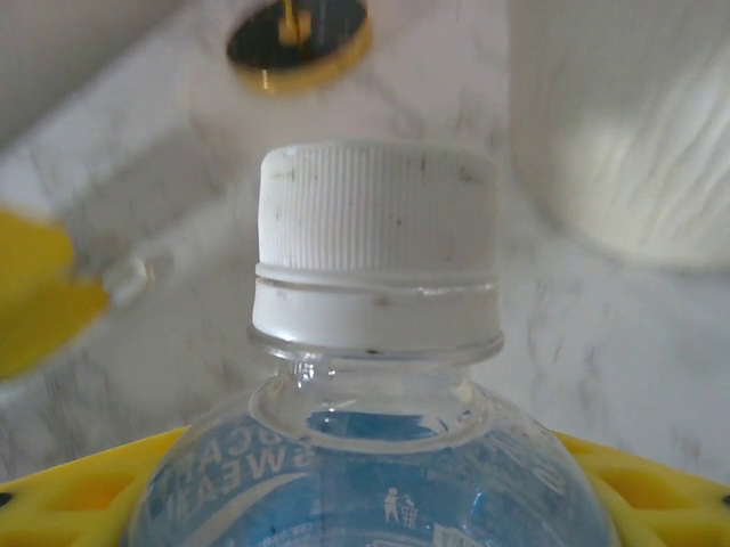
From this vantage point, how far off is the bottle at [378, 342]?
A: 0.018 metres
B: 0.039 metres
C: 0.083 metres
D: 0.177 metres
C
From this vantage point, how far off is the point at [397, 374]?
A: 0.128 metres
B: 0.085 metres
C: 0.194 metres
B
From this vantage point, how far off is the point at [589, 131]?
A: 0.222 metres
B: 0.939 metres
C: 0.108 metres
D: 0.457 metres
A
From this vantage point, how far off is the cream bin at [639, 137]?
A: 0.565 metres
B: 0.402 metres
C: 0.204 metres
D: 0.286 metres
C
From this vantage point, how far off is the point at [349, 373]?
A: 0.085 metres
B: 0.184 metres
A
From this vantage point, how far off is the point at [160, 331]?
A: 0.334 metres
B: 0.160 metres
C: 0.076 metres
D: 0.036 metres
A
How far into the scene is the point at [355, 524], counting from the camera?
A: 0.068 metres
B: 0.020 metres
C: 0.037 metres
A
If you measured from the camera, would the point at [690, 21] or the point at [210, 248] be closer?
A: the point at [690, 21]
B: the point at [210, 248]
A
